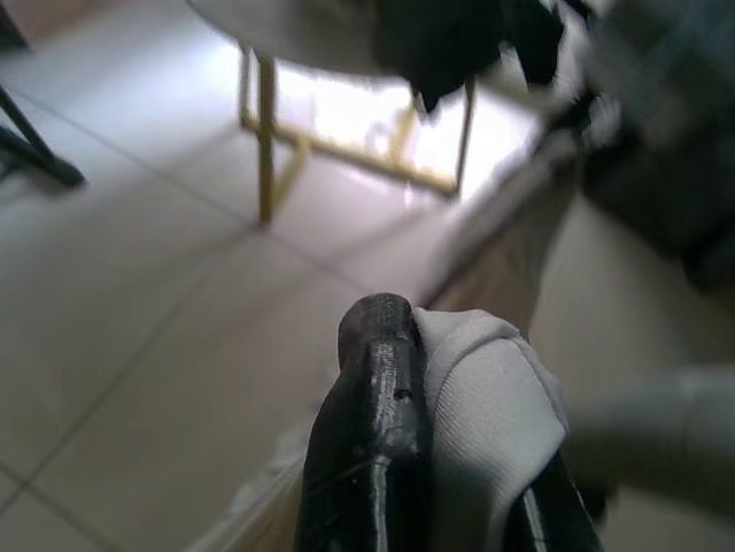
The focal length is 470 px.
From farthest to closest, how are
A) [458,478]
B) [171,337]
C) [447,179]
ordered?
[447,179], [171,337], [458,478]

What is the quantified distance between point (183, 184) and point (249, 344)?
372 millimetres

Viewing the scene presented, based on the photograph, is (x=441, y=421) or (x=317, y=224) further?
(x=317, y=224)

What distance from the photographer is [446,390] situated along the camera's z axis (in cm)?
6.7

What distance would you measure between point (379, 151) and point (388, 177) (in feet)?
0.373

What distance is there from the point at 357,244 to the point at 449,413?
0.920 meters

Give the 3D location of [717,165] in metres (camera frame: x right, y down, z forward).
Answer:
(0.672, -0.219, 0.899)

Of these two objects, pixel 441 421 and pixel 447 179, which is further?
pixel 447 179

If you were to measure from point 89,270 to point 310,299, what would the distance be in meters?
0.425

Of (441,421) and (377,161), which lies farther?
(377,161)

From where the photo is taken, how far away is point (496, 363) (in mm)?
70

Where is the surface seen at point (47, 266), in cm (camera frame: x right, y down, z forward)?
(-62.2, -2.0, 87.0)

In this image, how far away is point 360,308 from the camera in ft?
0.277

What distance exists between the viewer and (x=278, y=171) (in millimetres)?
1040

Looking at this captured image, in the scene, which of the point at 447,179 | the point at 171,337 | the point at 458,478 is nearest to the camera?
the point at 458,478

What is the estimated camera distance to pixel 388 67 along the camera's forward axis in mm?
591

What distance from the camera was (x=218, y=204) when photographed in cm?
94.8

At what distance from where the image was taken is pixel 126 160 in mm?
965

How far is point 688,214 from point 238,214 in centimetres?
96.1

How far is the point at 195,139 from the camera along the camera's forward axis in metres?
1.006

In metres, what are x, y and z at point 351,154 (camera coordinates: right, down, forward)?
(-0.053, -0.291, 1.105)

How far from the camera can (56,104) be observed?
1.005m

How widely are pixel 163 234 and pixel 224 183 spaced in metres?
0.162
